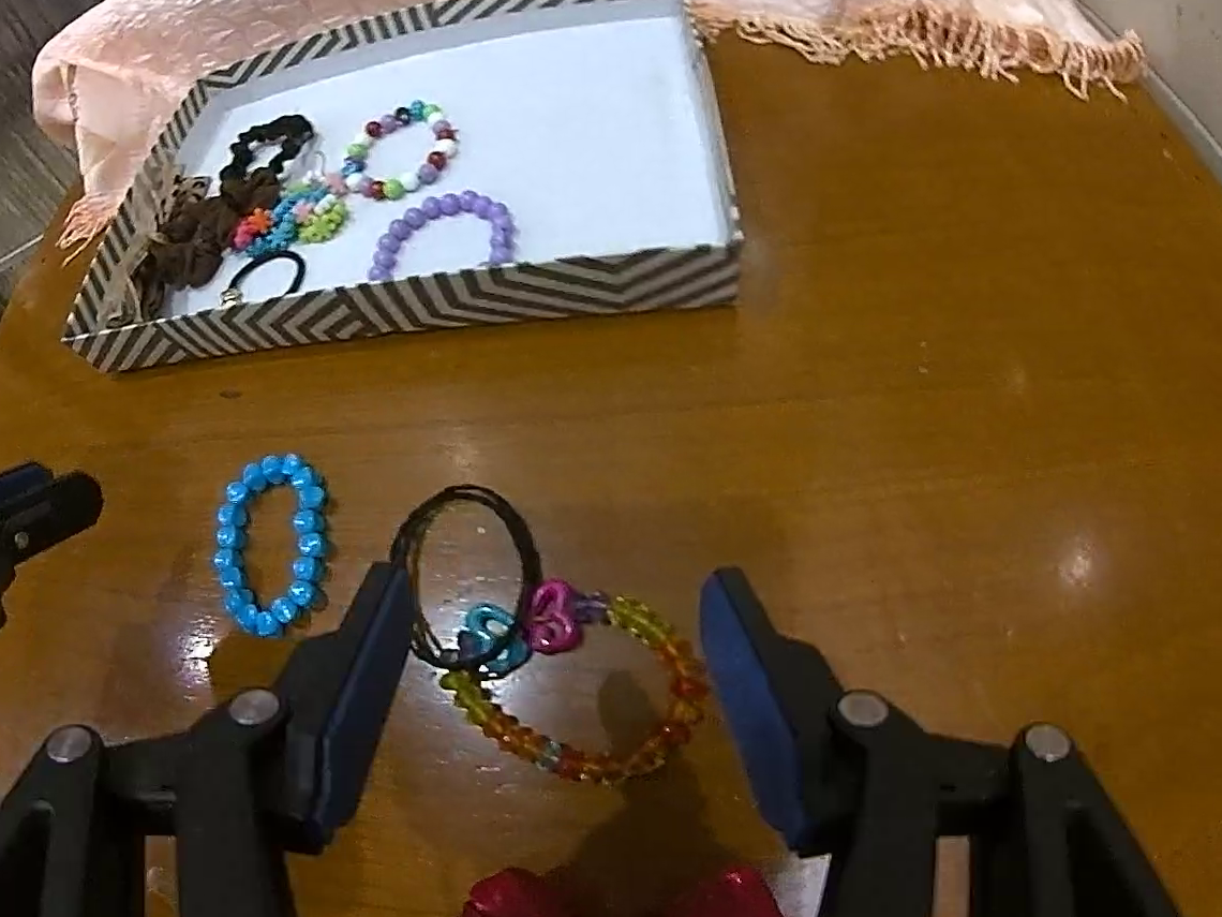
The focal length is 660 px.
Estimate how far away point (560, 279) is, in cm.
22.8
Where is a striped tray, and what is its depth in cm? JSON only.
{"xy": [589, 284], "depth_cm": 22.9}
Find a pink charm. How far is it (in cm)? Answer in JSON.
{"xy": [553, 627], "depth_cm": 19.3}
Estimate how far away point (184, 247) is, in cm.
30.3
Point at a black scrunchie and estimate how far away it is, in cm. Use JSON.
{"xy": [446, 657], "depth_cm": 19.3}
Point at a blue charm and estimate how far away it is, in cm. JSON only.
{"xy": [285, 469], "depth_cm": 23.8}
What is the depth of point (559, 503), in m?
0.216
